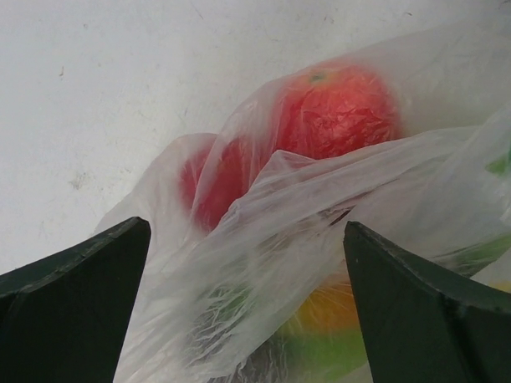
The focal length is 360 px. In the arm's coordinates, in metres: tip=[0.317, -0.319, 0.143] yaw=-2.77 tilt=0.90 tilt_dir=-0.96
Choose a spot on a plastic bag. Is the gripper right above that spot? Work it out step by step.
Plastic bag: pixel (242, 318)
Spot straight below the gripper: (262, 221)
Offset right in the picture ~ -0.011 m
Offset up in the picture ~ -0.049 m
Picture right, in the arm's axes = (cos(yaw), sin(yaw)) = (cos(-2.77), sin(-2.77)) = (-0.932, -0.363)
Picture up, in the arm's axes = (-sin(yaw), cos(yaw)) = (0.363, -0.932)
Move = offset right * picture right + offset up * picture up = -0.011 * (-0.932, -0.363) + (-0.049) * (0.363, -0.932) = (-0.008, 0.050) m
Goal = tip + move = (0.317, -0.319) + (-0.008, 0.050) = (0.309, -0.269) m
Distance to move = sqrt((-0.008)**2 + 0.050**2) = 0.051 m
Lined up (within 0.02 m)? 0.051 >= 0.02, so no
